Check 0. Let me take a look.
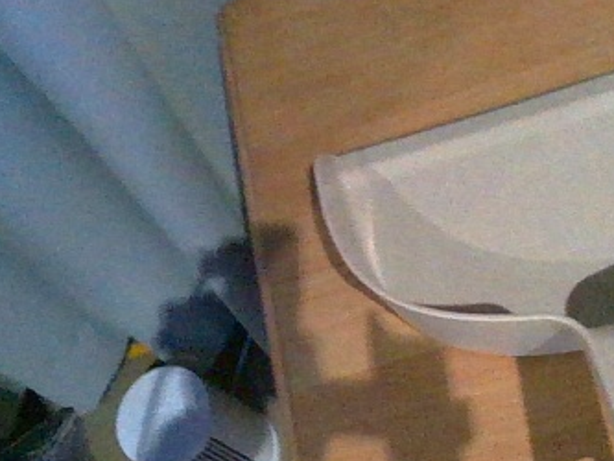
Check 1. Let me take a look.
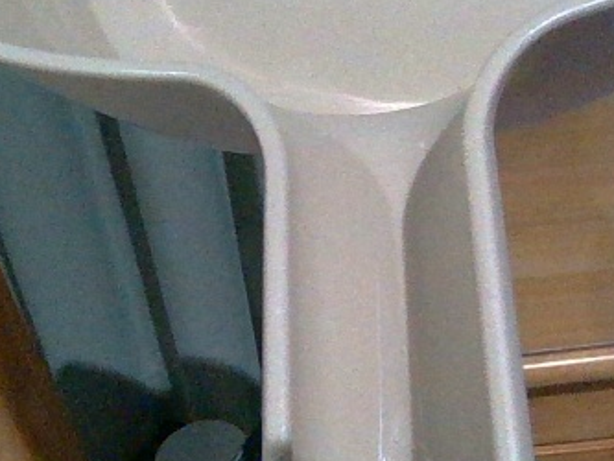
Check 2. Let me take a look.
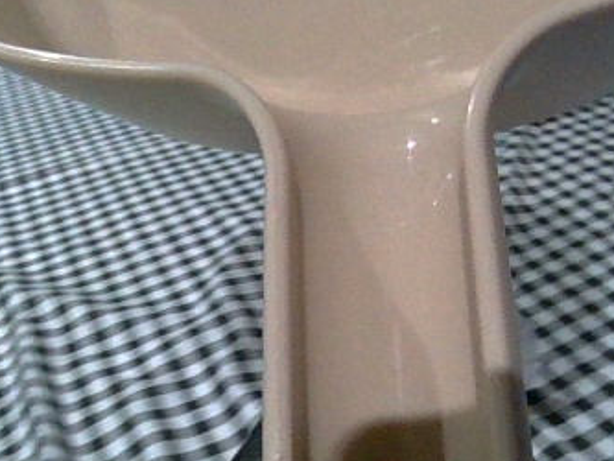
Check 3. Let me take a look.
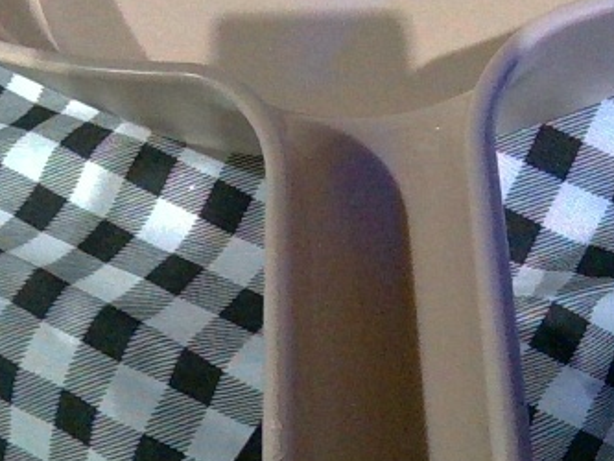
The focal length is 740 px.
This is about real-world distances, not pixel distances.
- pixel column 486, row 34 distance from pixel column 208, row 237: 7 centimeters
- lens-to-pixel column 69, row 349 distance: 16 centimeters
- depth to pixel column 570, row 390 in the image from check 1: 47 centimeters
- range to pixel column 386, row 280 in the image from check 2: 9 centimeters
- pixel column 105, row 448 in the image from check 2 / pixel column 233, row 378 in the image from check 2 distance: 9 centimeters
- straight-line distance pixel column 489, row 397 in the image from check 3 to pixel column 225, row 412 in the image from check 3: 8 centimeters
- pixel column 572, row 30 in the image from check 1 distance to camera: 9 centimeters
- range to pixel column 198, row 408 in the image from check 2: 45 centimeters
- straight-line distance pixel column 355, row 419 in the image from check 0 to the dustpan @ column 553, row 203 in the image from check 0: 16 centimeters
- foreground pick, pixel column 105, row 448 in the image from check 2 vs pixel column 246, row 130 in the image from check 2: pixel column 246, row 130 in the image from check 2
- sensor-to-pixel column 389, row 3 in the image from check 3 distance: 17 centimeters
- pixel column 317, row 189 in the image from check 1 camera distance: 10 centimeters
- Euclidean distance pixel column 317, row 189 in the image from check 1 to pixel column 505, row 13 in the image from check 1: 9 centimeters
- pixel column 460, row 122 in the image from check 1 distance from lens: 9 centimeters
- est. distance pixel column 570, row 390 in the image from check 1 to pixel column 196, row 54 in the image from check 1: 37 centimeters
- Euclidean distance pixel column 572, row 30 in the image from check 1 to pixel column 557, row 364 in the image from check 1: 40 centimeters
